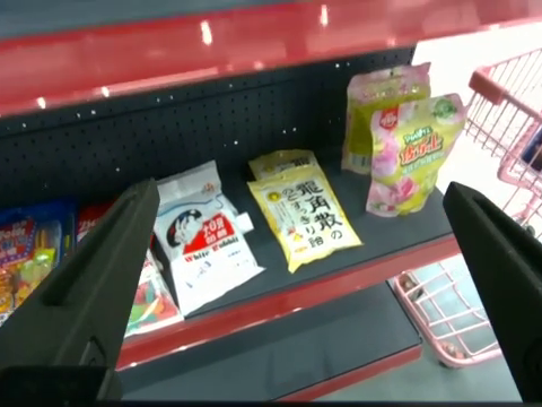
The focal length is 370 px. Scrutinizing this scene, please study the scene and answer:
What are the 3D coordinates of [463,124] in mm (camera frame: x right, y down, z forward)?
(307, -125, 586)

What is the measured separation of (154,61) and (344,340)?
81.7cm

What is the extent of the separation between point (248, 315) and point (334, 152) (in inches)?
14.97

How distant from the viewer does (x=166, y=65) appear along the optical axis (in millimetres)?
239

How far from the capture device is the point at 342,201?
67.4 centimetres

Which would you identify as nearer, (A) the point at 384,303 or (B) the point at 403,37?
(B) the point at 403,37

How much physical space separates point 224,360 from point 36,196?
1.729 feet

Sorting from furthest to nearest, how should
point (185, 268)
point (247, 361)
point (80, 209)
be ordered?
point (247, 361) > point (80, 209) > point (185, 268)

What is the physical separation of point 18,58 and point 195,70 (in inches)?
3.97

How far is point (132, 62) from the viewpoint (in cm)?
23.3

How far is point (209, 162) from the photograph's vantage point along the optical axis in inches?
27.47

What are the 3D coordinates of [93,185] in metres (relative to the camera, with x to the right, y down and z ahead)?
(-0.311, -0.030, 0.648)

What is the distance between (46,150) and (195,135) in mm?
231

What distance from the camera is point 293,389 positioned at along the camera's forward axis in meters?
0.818

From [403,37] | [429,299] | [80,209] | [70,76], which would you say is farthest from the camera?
[429,299]

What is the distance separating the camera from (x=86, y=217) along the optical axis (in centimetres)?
63.7

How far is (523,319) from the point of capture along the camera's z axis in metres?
0.086

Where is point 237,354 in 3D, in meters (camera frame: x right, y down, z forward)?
(-0.079, 0.356, 0.862)

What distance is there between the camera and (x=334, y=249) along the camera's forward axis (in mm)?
591

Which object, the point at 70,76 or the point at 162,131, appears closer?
the point at 70,76

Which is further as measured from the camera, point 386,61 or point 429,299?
point 429,299

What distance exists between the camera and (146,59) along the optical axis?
235 mm

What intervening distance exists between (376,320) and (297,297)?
1.450ft
